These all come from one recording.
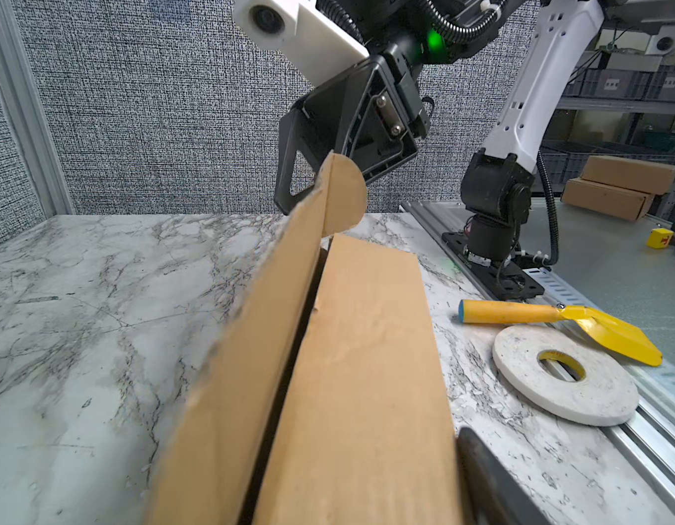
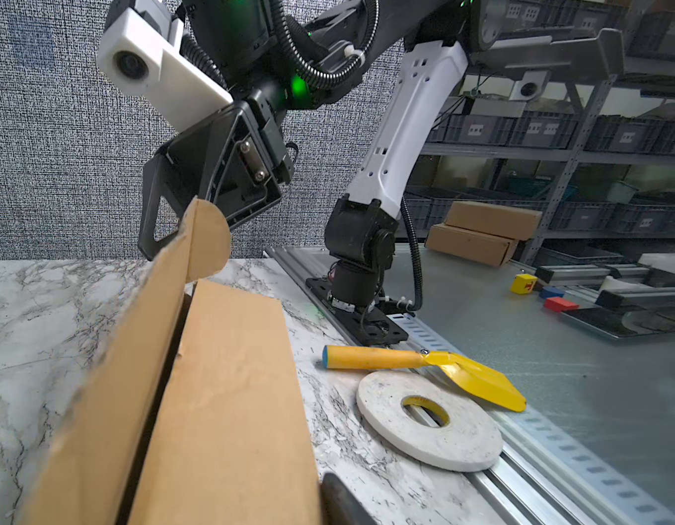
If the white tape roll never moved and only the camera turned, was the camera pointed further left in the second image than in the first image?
No.

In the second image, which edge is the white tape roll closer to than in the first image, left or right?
Left.

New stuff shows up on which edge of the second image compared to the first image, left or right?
Right.

